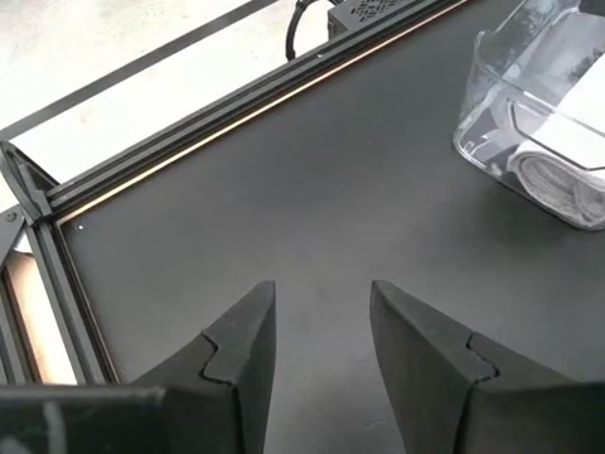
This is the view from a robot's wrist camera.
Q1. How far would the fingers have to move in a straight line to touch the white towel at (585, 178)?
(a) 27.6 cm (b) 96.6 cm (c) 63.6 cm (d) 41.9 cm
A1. (a)

